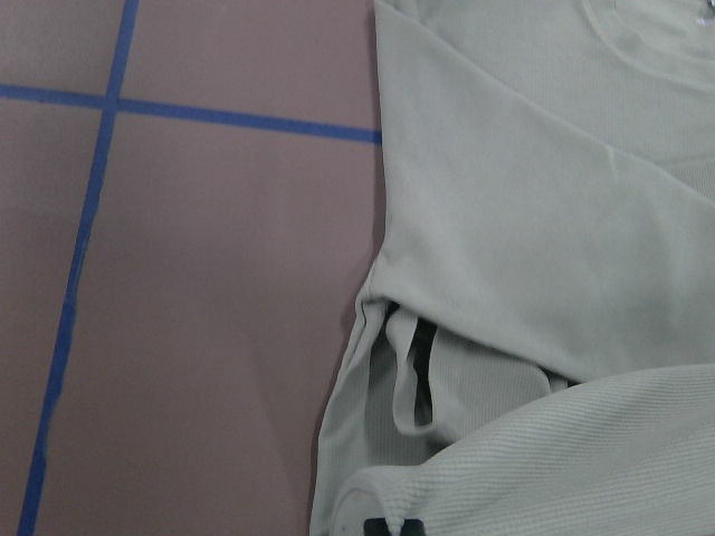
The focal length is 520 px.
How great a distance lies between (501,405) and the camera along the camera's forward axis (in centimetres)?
33.8

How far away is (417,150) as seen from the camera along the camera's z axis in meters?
0.352

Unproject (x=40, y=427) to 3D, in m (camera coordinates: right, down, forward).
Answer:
(-0.199, 0.098, 0.326)

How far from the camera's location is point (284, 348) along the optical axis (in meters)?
0.339

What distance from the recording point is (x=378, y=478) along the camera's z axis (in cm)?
19.0

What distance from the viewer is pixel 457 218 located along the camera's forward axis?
345 mm

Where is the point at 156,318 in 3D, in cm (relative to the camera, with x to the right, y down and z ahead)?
(-13.1, 3.1, 33.9)

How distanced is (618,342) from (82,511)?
0.360m

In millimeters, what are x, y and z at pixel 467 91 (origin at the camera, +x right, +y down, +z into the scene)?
(79, -129, 373)

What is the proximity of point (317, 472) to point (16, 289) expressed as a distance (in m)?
0.229

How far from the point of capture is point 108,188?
351 millimetres

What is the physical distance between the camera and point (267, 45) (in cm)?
37.3

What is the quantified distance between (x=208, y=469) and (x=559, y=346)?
0.240 m

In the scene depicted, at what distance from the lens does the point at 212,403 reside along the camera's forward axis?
33.2 cm

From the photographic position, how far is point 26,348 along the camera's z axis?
1.091ft

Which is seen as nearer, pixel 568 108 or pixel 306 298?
pixel 306 298

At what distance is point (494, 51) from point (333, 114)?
12.7 centimetres

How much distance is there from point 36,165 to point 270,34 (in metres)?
0.186

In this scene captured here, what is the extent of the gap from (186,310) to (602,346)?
27.8cm

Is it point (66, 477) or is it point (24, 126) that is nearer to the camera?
point (66, 477)
